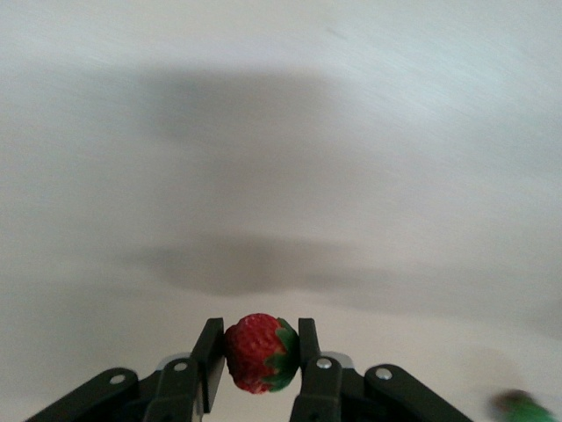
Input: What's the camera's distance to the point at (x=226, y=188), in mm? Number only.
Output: 200
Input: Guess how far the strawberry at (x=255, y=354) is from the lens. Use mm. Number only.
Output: 129
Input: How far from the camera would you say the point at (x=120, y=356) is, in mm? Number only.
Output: 254
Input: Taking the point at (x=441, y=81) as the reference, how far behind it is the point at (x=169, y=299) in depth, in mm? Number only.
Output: 62
